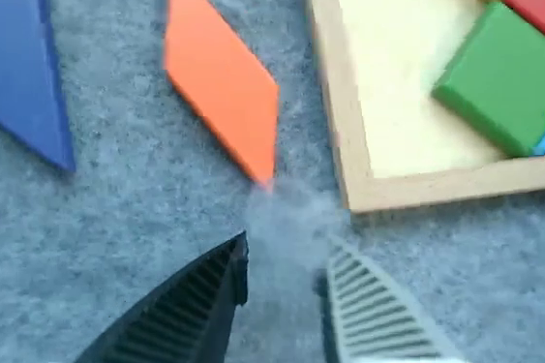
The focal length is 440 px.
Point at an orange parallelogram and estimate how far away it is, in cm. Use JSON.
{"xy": [223, 80], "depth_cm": 13.1}
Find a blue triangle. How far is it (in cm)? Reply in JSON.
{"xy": [6, 59], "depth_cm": 12.6}
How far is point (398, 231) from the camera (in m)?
0.140
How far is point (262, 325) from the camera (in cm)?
13.5
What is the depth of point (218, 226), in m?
0.136
